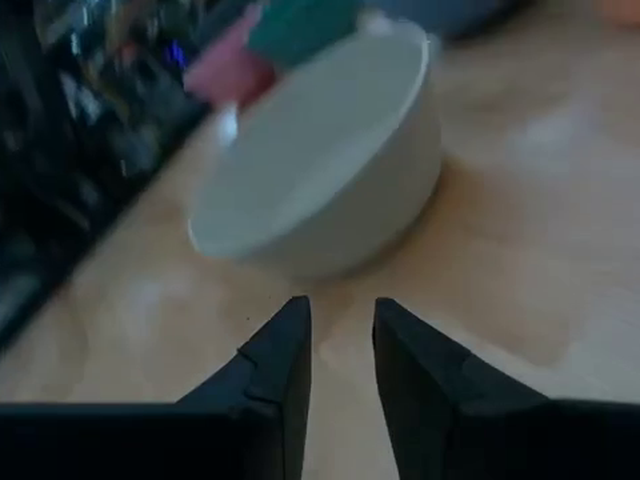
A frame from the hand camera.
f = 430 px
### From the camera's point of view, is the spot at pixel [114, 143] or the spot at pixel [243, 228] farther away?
spot at pixel [114, 143]

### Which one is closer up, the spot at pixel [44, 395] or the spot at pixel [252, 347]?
spot at pixel [252, 347]

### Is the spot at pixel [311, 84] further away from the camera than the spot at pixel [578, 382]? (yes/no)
Yes

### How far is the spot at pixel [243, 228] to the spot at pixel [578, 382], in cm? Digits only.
20

